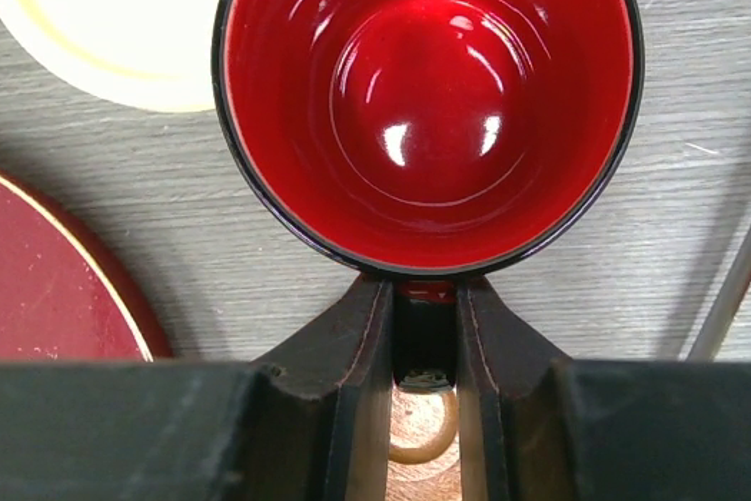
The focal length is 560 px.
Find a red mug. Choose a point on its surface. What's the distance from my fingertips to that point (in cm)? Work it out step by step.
Where the fingertips would meet: at (425, 274), depth ≈ 14.9 cm
Red mug: at (428, 60), depth ≈ 16.0 cm
Ahead = object depth - fingertip depth = 16.0 - 14.9 = 1.1 cm
Right of the fingertips ≈ 0.1 cm
Down from the fingertips ≈ -6.0 cm
Total distance = √(ahead² + right² + down²) = √(1.1² + 0.1² + (-6.0)²) = 6.1 cm
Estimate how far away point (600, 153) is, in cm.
11.6
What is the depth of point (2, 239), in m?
0.244
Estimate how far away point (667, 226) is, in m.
0.222
